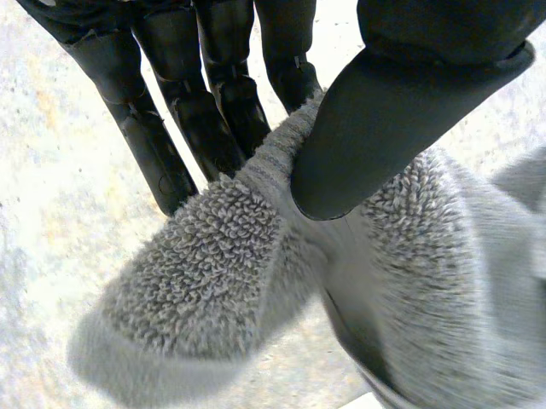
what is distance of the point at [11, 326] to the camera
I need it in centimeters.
The point at [11, 326] sits about 43.3 centimeters away.

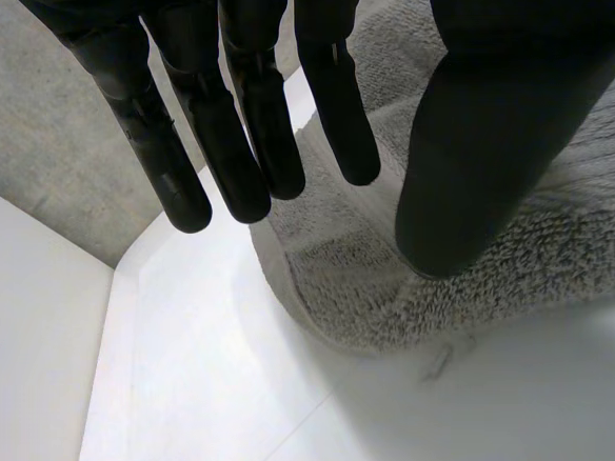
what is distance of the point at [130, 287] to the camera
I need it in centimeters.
The point at [130, 287] sits about 52.1 centimeters away.

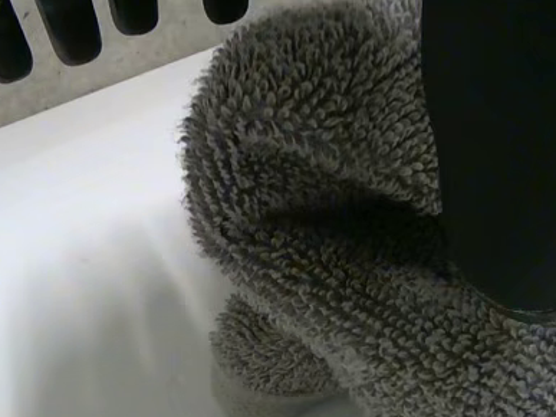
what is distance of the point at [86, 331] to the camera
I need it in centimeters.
The point at [86, 331] sits about 23.0 centimeters away.

